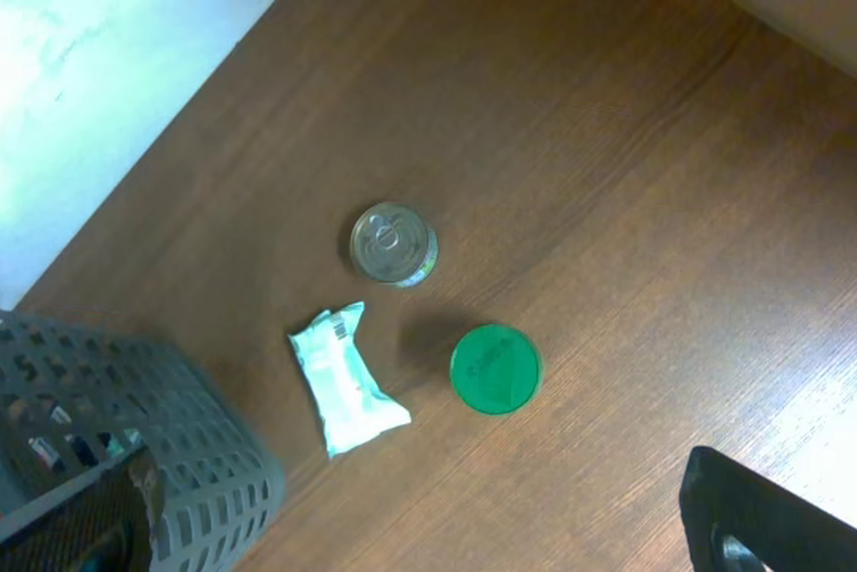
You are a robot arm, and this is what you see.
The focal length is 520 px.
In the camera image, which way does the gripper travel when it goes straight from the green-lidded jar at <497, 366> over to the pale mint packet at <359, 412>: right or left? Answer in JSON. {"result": "left"}
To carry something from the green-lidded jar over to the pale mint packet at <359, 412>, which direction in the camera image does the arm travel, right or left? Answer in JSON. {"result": "left"}
